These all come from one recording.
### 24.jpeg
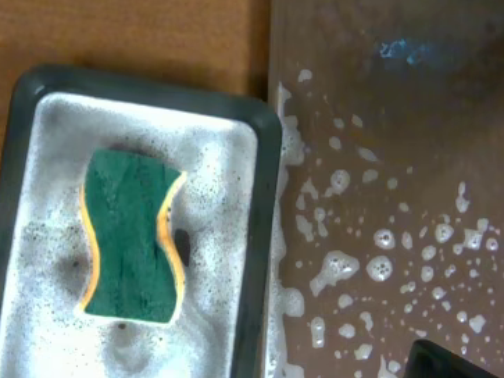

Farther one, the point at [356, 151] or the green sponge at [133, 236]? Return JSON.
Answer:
{"answer": "point at [356, 151]"}
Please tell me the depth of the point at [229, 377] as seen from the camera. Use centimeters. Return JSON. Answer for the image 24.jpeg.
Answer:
{"answer_cm": 32.9}
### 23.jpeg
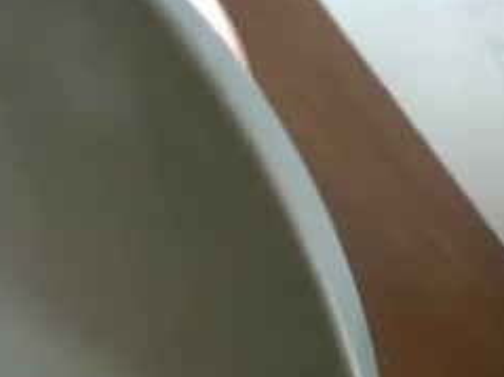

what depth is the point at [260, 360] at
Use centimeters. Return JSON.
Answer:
{"answer_cm": 10.8}
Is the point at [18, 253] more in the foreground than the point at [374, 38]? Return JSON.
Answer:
{"answer": true}
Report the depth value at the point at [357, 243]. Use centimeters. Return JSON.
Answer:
{"answer_cm": 55.3}
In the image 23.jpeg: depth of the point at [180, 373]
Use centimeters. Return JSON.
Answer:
{"answer_cm": 11.7}
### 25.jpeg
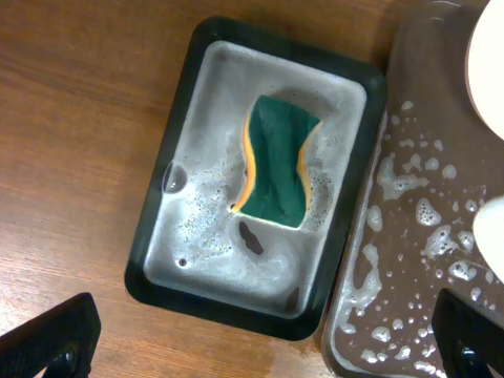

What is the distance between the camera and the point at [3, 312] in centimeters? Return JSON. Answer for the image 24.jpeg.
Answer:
{"answer_cm": 29.4}
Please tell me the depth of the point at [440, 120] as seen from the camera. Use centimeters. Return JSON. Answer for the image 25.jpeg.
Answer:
{"answer_cm": 35.4}
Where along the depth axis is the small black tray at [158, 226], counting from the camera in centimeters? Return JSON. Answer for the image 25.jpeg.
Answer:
{"answer_cm": 34.6}
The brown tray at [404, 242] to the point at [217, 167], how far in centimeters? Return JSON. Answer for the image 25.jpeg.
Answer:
{"answer_cm": 21.2}
